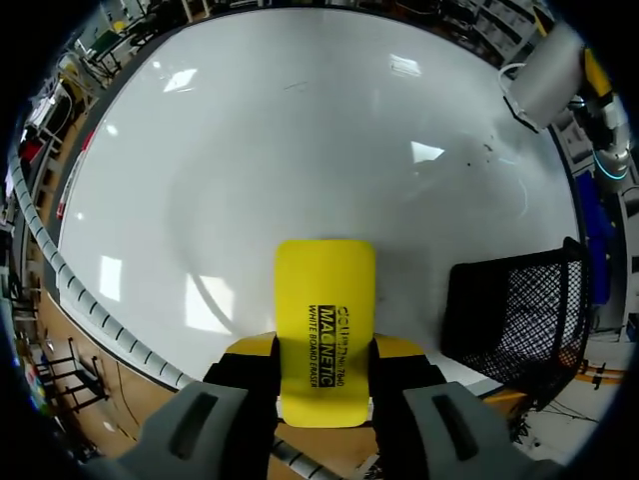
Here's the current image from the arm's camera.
depth of the eraser at 323,318: 100mm
depth of the surface at 337,349: 98mm
depth of the surface at 320,163: 144mm
depth of the surface at 400,199: 143mm
depth of the surface at 206,123: 145mm
depth of the surface at 227,318: 122mm
